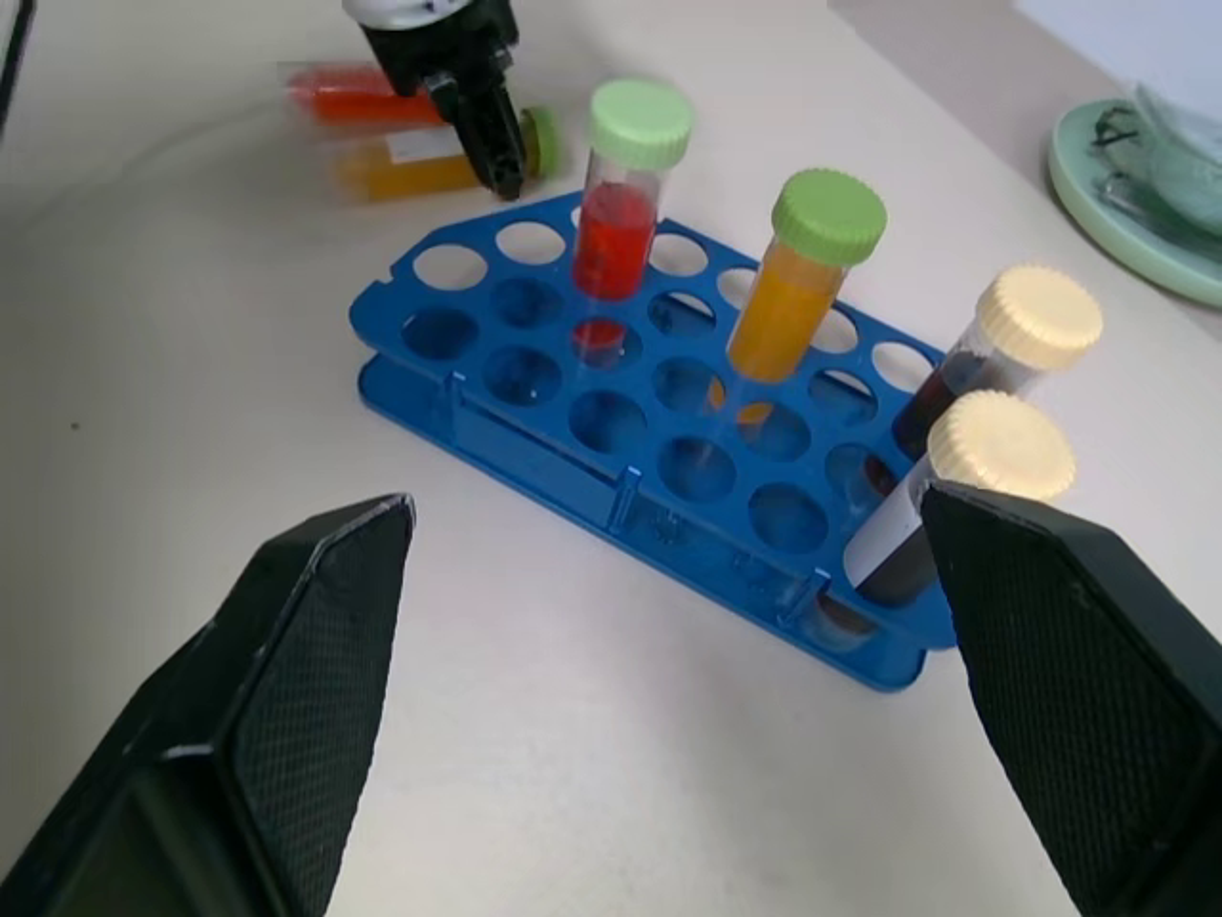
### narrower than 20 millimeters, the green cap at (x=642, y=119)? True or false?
False

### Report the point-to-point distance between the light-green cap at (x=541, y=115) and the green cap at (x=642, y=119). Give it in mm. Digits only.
174

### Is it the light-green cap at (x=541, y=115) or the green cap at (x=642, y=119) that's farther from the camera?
light-green cap

